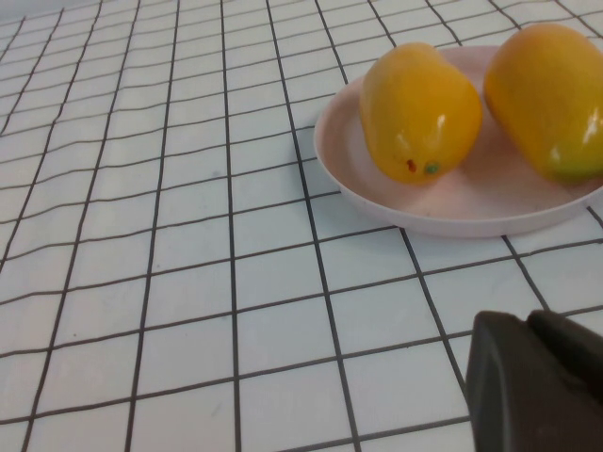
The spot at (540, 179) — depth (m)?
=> 0.328 meters.
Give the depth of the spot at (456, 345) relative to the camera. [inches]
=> 10.3 inches.
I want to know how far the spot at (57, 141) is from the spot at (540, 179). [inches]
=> 15.3 inches.
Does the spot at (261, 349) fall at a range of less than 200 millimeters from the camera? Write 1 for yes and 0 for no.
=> 0
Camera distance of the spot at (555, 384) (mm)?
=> 81 millimeters.
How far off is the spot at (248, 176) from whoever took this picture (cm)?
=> 39.6 centimeters.
